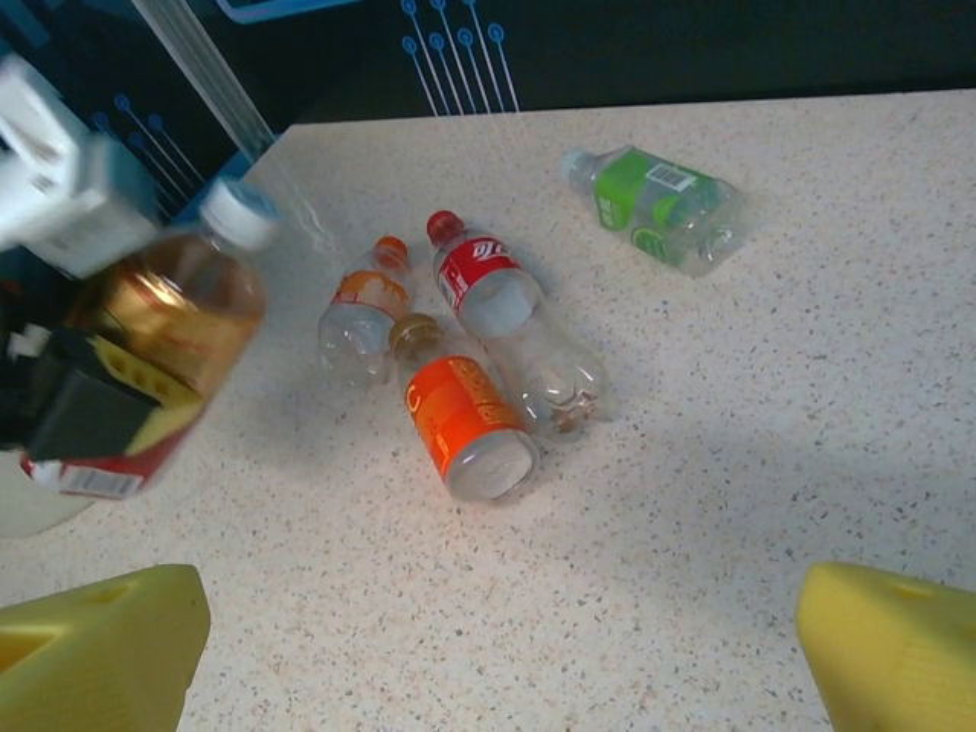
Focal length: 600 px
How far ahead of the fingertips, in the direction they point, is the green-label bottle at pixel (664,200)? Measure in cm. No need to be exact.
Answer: Approx. 35 cm
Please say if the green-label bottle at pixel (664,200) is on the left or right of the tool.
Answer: Right
